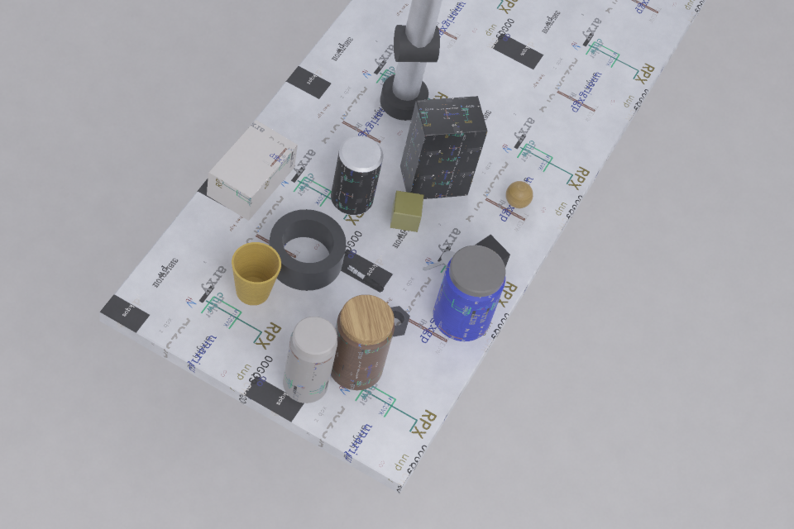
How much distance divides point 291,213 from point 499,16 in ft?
1.894

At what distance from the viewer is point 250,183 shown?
2428 mm

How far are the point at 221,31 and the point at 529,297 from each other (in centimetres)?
89.7

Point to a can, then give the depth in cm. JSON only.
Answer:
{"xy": [356, 175], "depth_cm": 240.6}

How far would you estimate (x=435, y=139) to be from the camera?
2.399m

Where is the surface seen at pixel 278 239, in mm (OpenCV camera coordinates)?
(-174, -37, 2399)

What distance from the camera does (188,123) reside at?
3.388 m

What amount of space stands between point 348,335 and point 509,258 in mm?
339

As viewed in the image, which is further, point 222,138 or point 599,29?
point 222,138

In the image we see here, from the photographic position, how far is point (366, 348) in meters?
2.231

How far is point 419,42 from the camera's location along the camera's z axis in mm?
2466

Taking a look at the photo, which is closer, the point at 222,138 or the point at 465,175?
the point at 465,175

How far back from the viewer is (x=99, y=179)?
10.772 ft

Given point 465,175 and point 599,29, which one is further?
point 599,29

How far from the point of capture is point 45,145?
331.0 centimetres

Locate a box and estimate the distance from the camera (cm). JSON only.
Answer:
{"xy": [443, 146], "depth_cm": 241.9}

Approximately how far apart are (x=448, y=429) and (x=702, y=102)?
1026 millimetres

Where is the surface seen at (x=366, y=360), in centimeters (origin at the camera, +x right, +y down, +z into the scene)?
(-4.2, 13.3, 225.9)

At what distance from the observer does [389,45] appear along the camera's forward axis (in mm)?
2688
